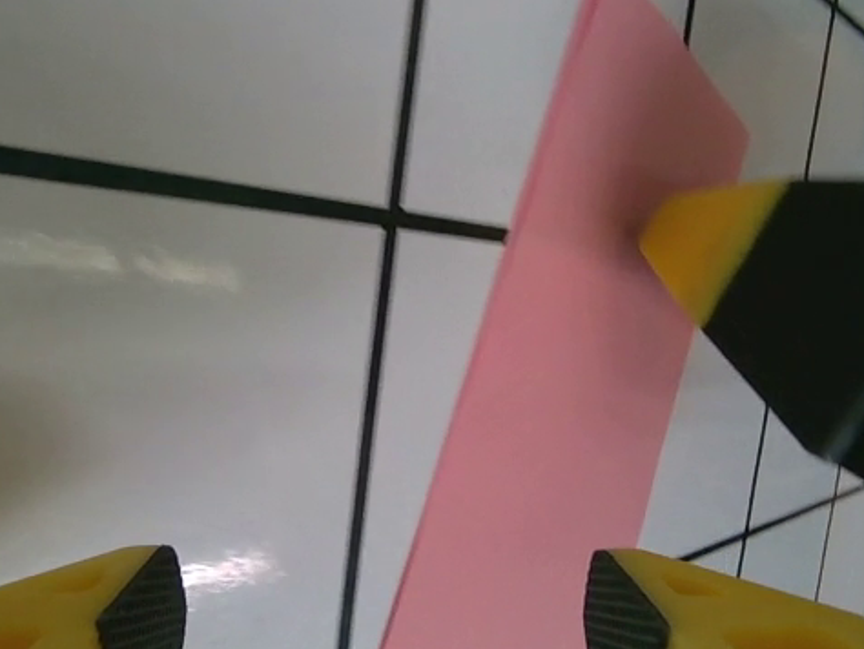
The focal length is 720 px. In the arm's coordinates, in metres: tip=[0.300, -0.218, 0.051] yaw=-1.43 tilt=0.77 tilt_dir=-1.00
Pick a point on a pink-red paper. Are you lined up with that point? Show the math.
Pink-red paper: at (542, 485)
Spot straight below the gripper: (223, 486)
Error right in the picture ≈ 0.090 m
Error up in the picture ≈ -0.024 m
Picture right, in the arm's axes = (cos(yaw), sin(yaw)) = (cos(-1.43), sin(-1.43)) = (0.140, -0.990)
Picture up, in the arm's axes = (-sin(yaw), cos(yaw)) = (0.990, 0.140)
Move = error right × picture right + error up × picture up = 0.090 × (0.140, -0.990) + (-0.024) × (0.990, 0.140) = (-0.011, -0.092) m
Target = tip + move = (0.300, -0.218) + (-0.011, -0.092) = (0.289, -0.310) m
Length of the move = √((-0.011)² + (-0.092)²) = 0.093 m
Lined up (within 0.02 m)? 0.093 ≥ 0.02, so no
